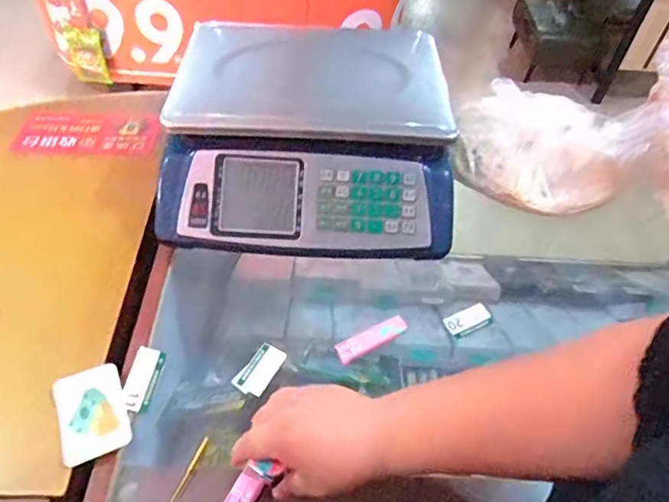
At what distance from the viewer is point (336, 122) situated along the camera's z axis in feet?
2.465

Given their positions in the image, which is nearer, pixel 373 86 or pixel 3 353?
pixel 3 353

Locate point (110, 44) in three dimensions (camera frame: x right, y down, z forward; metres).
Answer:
(-0.850, -0.783, 2.019)

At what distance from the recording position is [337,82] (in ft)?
2.379

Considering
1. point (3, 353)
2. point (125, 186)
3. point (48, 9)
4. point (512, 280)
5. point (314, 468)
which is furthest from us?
point (48, 9)

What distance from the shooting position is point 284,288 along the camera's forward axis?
838mm

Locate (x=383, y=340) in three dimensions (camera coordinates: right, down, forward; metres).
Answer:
(0.053, 0.096, 0.572)

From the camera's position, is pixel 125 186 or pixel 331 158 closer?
pixel 331 158

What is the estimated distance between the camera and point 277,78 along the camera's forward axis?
0.731 meters

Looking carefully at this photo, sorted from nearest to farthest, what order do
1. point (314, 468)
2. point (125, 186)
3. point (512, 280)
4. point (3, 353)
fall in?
point (314, 468) < point (3, 353) < point (125, 186) < point (512, 280)

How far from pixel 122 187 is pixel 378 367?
43.1cm

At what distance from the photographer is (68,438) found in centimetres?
48.8

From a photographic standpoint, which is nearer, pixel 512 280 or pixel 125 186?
pixel 125 186

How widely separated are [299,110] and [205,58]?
142mm

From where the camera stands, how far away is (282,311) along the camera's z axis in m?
0.809

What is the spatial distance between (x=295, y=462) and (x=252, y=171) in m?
0.338

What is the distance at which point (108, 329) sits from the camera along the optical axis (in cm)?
58.0

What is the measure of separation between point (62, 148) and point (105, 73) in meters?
1.535

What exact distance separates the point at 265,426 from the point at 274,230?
0.245m

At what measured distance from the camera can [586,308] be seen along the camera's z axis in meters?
0.939

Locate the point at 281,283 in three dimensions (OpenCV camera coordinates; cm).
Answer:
(-8.4, 5.1, 84.0)

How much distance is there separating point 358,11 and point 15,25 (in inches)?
53.56

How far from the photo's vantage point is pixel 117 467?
18.99 inches
